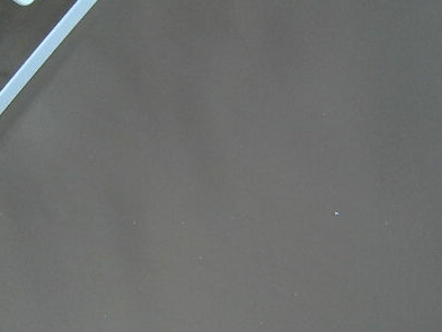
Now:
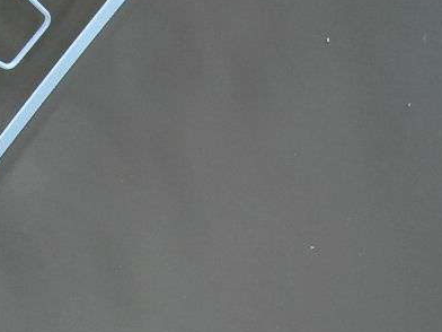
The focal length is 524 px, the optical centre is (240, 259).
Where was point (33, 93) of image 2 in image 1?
[49, 32]
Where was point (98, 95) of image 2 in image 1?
[119, 39]
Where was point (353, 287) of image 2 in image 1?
[376, 257]
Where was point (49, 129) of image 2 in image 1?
[65, 72]
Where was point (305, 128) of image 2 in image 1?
[336, 86]
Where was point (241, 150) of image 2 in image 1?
[268, 107]
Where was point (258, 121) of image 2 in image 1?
[288, 76]
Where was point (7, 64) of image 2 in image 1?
[23, 0]
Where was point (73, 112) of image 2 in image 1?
[92, 56]
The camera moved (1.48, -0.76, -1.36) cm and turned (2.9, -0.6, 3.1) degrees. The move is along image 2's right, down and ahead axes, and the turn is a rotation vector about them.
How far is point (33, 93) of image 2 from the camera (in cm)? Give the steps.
Same point in image 1: (49, 32)
Lens distortion: small
Corrected for the turn = (49, 32) rotated by (-2.9, 0.6, -3.1) degrees = (48, 74)
Parallax in y = 74 - 93 = -19 px
Pixels from centre = 74 - 259 = -185 px
Depth = (focal length · move down - pixels from centre · move ahead) / parallax = (524 · (-0.76) - (-185) · (-1.36)) / (-19) = (-398.24 - 251.6) / (-19) = -649.84 / (-19) = 34.2 cm
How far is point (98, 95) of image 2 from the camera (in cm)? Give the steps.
Same point in image 1: (119, 39)
Lens distortion: small
Corrected for the turn = (119, 39) rotated by (-2.9, 0.6, -3.1) degrees = (116, 77)
Parallax in x = 116 - 98 = 18 px
Pixels from centre = 116 - 240 = -124 px
Depth = (focal length · move right - pixels from centre · move ahead) / parallax = (524 · 1.48 - (-124) · (-1.36)) / 18 = (775.52 - 168.64) / 18 = 606.88 / 18 = 33.7 cm
